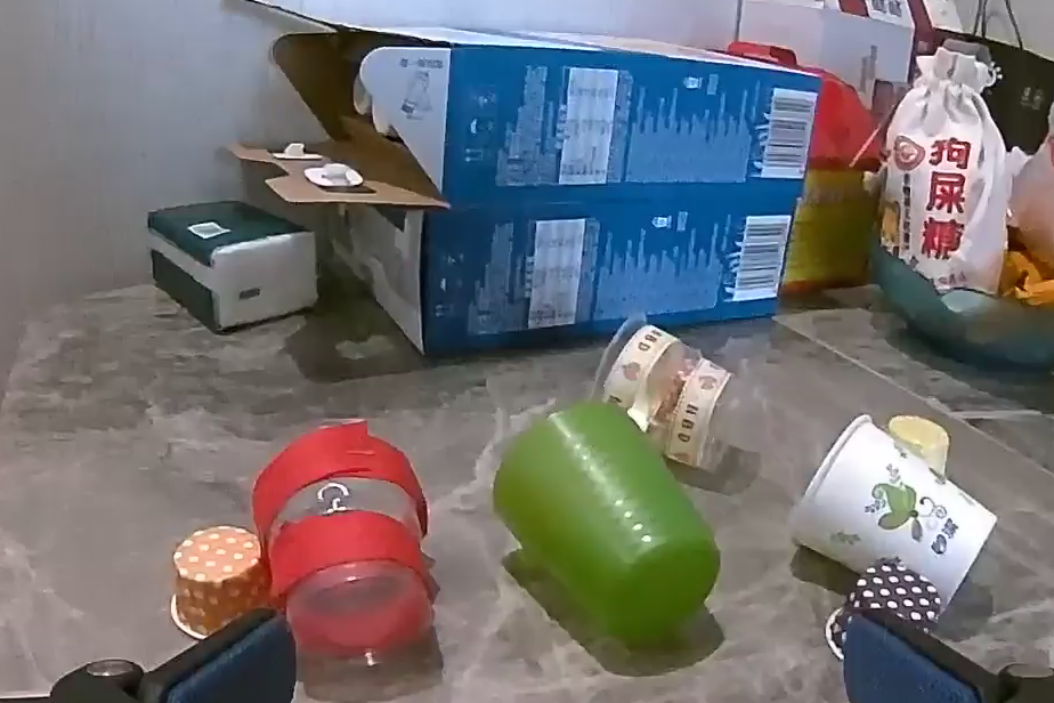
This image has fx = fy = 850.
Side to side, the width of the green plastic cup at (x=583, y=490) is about 6.1 centimetres.
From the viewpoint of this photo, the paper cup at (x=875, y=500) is 34.7 centimetres away.
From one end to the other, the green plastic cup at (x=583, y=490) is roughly 9.9 centimetres.
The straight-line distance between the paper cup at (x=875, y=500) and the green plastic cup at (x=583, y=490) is 12.8 centimetres.
